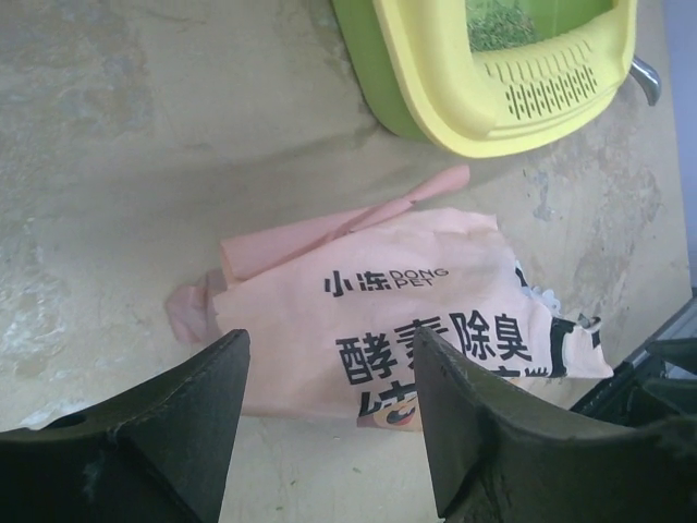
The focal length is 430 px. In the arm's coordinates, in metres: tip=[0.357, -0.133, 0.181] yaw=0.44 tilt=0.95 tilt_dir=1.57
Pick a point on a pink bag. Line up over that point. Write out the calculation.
Pink bag: pixel (330, 293)
Going straight down, the gripper lands at: (295, 325)
Error right in the picture ~ 0.019 m
Error up in the picture ~ 0.011 m
Picture right, in the arm's axes = (cos(yaw), sin(yaw)) = (cos(0.44), sin(0.44)) = (0.905, 0.426)
Picture up, in the arm's axes = (-sin(yaw), cos(yaw)) = (-0.426, 0.905)
Move = error right * picture right + error up * picture up = 0.019 * (0.905, 0.426) + 0.011 * (-0.426, 0.905) = (0.013, 0.018) m
New position = tip + move = (0.357, -0.133) + (0.013, 0.018) = (0.370, -0.115) m
Distance to move = sqrt(0.013**2 + 0.018**2) = 0.022 m
Lined up before moving (within 0.02 m)? 0.022 >= 0.02, so no
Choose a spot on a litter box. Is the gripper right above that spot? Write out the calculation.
Litter box: pixel (482, 104)
Going straight down, the gripper lands at: (295, 325)
Error right in the picture ~ 0.142 m
Error up in the picture ~ 0.128 m
Picture right, in the arm's axes = (cos(yaw), sin(yaw)) = (cos(0.44), sin(0.44)) = (0.905, 0.426)
Picture up, in the arm's axes = (-sin(yaw), cos(yaw)) = (-0.426, 0.905)
Move = error right * picture right + error up * picture up = 0.142 * (0.905, 0.426) + 0.128 * (-0.426, 0.905) = (0.074, 0.176) m
New position = tip + move = (0.357, -0.133) + (0.074, 0.176) = (0.431, 0.043) m
Distance to move = sqrt(0.074**2 + 0.176**2) = 0.191 m
Lined up (within 0.02 m)? 0.191 >= 0.02, so no
